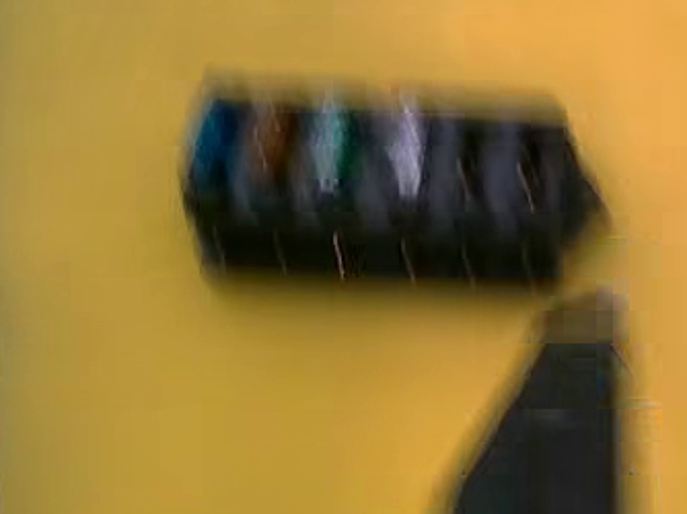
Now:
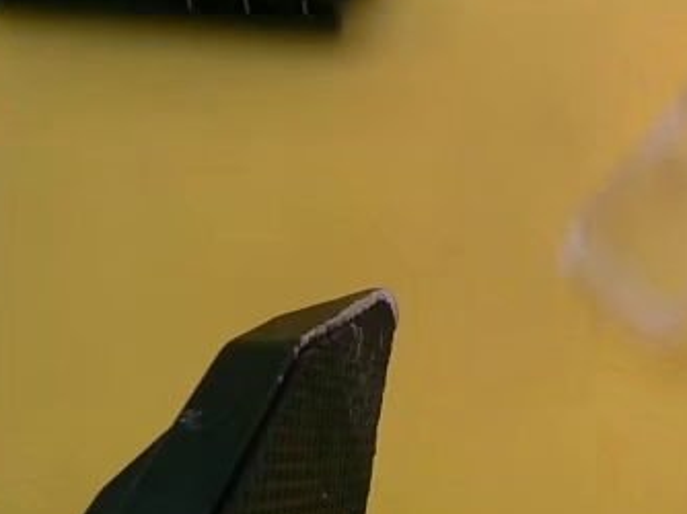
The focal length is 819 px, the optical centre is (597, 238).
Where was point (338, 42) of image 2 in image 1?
[559, 300]
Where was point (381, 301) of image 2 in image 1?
on the gripper
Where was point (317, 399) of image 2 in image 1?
on the gripper
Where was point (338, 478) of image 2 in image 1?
on the gripper
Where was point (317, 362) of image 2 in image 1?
on the gripper
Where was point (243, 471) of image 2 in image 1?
on the gripper
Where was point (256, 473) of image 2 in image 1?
on the gripper
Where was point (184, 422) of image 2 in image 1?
on the gripper
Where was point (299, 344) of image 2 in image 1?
on the gripper
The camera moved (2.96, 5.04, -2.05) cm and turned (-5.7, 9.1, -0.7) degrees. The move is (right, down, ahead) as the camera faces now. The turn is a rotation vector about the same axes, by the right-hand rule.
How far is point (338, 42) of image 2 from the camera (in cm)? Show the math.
Match in image 1: (559, 300)
Lens distortion: small
With the camera's turn undone = (559, 300) rotated by (5.7, -9.1, 0.7) degrees = (426, 217)
Shift in y = 217 - 42 = 175 px
Pixels from centre = 217 - 238 = -21 px
Depth = (focal length · move down - pixels from centre · move ahead) / shift = (819 · 5.04 - (-21) · (-2.05)) / 175 = (4127.76 - 43.05) / 175 = 4084.71 / 175 = 23.3 cm
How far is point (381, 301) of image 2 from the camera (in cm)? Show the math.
Match in image 1: it moves with the camera, so can't triangulate
Estimated depth ≈ 10.1 cm
